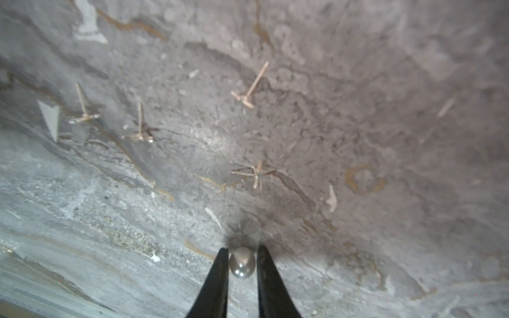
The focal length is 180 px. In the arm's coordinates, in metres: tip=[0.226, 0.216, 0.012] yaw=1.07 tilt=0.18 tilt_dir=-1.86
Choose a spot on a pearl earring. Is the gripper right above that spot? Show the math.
Pearl earring: pixel (242, 261)
Where the gripper would land: (245, 258)
Gap right in the picture: about -0.001 m
Gap up in the picture: about 0.005 m
Picture right, in the arm's axes = (cos(yaw), sin(yaw)) = (cos(1.07), sin(1.07)) = (0.480, 0.877)
Picture up, in the arm's axes = (-sin(yaw), cos(yaw)) = (-0.877, 0.480)
Move = gap right * picture right + gap up * picture up = -0.001 * (0.480, 0.877) + 0.005 * (-0.877, 0.480) = (-0.005, 0.002) m
New position = tip + move = (0.226, 0.216) + (-0.005, 0.002) = (0.221, 0.218) m
Length of the move = sqrt((-0.005)^2 + 0.002^2) = 0.005 m
Lined up (within 0.02 m)? 0.005 < 0.02, so yes
